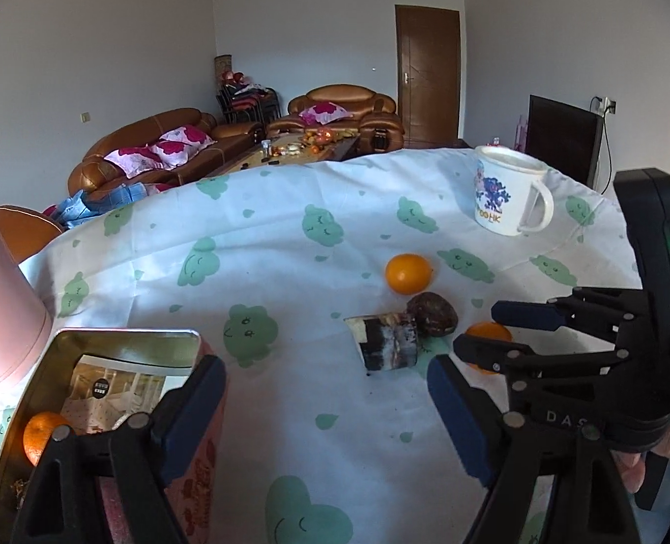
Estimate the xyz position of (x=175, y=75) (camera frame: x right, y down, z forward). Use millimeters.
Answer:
(-1896, -2388, 2675)

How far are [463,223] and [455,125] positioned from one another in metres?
4.183

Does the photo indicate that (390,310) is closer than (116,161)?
Yes

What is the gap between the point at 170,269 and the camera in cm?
29.4

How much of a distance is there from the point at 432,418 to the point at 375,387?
43 mm

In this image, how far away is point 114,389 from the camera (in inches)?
6.79

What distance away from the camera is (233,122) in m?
3.491

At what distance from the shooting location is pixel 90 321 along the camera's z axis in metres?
0.231

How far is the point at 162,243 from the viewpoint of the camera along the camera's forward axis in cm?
30.2

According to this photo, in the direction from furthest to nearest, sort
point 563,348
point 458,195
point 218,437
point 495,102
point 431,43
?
point 431,43 → point 495,102 → point 458,195 → point 563,348 → point 218,437

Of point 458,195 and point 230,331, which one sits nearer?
point 230,331

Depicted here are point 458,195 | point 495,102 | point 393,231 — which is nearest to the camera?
point 393,231

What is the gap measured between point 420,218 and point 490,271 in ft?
0.415

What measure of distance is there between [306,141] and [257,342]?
196.6cm

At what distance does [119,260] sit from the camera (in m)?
0.284

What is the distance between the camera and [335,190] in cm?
36.5

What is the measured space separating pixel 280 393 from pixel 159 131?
3.112m

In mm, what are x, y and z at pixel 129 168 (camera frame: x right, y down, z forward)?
(-1531, -790, 1767)

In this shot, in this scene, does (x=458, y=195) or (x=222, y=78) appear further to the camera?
(x=222, y=78)

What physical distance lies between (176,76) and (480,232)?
3.926 m

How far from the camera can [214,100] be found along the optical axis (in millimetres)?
3535

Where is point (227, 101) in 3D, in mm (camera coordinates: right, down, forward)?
(-1413, -2288, 3362)

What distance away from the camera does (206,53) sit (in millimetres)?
3109
